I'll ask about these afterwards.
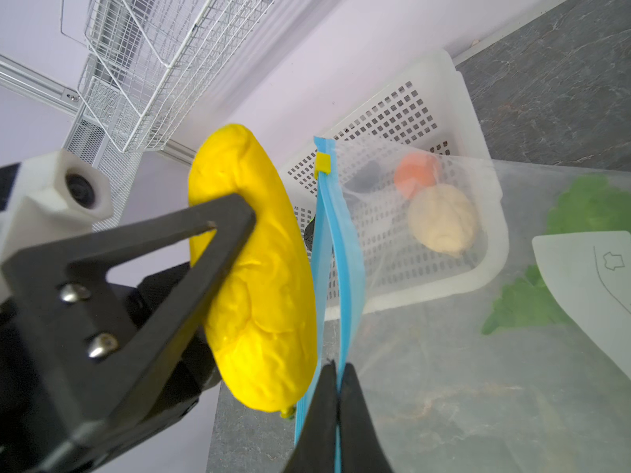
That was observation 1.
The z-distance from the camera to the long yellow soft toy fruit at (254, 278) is 0.108 m.
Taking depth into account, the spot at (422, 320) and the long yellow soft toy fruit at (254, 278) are 0.279 m apart.
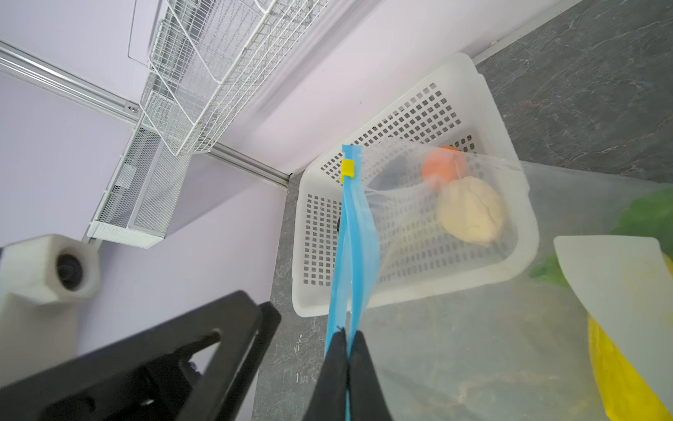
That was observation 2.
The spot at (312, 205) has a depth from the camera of 0.505 m.
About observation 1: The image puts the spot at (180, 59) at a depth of 0.289 m.
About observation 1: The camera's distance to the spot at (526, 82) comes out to 0.298 m.
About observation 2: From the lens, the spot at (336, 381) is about 0.070 m away.
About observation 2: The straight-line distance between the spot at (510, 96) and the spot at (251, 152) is 0.653 m.
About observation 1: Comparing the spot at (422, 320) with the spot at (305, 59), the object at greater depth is the spot at (305, 59).
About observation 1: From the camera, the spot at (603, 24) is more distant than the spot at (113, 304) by 0.151 m.
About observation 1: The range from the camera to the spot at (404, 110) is 0.350 m.
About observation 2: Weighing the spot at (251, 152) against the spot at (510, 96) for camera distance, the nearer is the spot at (510, 96).
